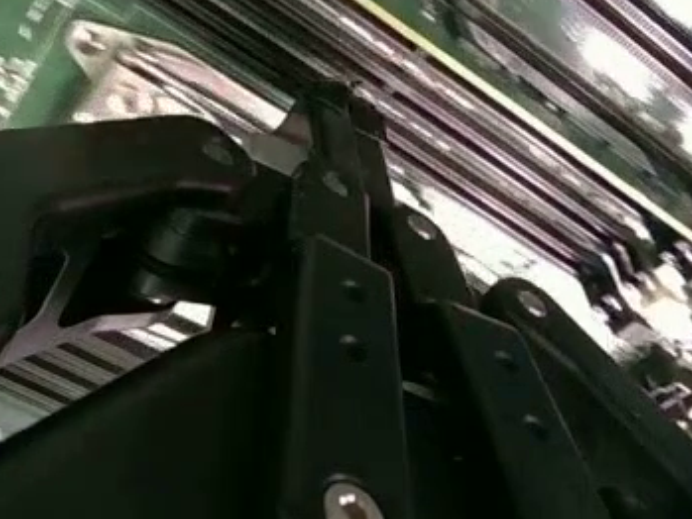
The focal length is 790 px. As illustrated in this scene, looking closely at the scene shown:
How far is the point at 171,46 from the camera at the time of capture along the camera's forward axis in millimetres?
152

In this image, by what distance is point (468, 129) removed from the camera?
0.546 feet

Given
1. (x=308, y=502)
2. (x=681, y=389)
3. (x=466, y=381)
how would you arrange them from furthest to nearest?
1. (x=681, y=389)
2. (x=466, y=381)
3. (x=308, y=502)

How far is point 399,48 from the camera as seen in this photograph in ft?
0.50

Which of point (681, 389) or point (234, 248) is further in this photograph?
point (681, 389)

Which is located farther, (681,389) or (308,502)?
(681,389)

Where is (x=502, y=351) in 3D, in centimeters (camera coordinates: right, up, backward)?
(1.9, -1.1, -9.9)

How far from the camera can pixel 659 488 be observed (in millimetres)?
101

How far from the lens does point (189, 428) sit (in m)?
0.08

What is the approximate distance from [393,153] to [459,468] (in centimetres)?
9.3

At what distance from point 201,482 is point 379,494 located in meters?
0.02

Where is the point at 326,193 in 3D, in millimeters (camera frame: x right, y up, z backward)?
(-3, 10, -118)

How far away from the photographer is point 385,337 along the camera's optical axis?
0.09m

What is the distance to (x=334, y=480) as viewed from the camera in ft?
0.23

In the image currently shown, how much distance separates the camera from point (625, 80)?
16.4cm

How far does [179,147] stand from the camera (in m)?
0.11

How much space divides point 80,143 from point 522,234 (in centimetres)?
11.7

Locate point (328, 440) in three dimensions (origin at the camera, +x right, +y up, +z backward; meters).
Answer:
(-0.002, -0.016, -0.073)

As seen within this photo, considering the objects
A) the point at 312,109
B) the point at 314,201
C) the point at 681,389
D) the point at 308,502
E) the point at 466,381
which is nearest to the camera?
the point at 308,502

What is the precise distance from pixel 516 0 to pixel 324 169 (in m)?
0.06

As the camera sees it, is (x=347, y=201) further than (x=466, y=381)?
Yes

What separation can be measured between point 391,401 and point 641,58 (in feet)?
0.34

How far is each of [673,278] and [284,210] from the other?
0.10 meters
